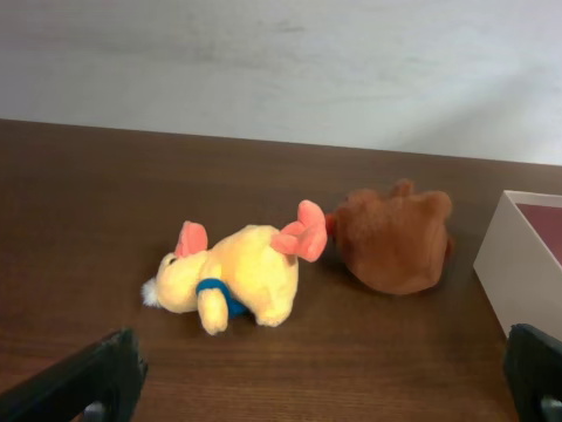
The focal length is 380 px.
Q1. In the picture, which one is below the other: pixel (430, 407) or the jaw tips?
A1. pixel (430, 407)

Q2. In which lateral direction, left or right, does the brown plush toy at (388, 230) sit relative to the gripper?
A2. right

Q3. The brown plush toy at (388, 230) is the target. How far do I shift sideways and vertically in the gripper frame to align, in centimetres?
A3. right 5.1 and down 8.6

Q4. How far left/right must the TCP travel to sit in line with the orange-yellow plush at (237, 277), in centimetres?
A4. left 6.8

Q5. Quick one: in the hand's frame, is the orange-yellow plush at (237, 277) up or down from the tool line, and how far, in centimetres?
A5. down 9.5

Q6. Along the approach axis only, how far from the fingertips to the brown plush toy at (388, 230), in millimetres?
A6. 217

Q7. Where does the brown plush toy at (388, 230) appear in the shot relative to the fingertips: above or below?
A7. above

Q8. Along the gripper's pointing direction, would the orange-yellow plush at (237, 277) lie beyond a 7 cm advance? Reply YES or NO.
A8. YES

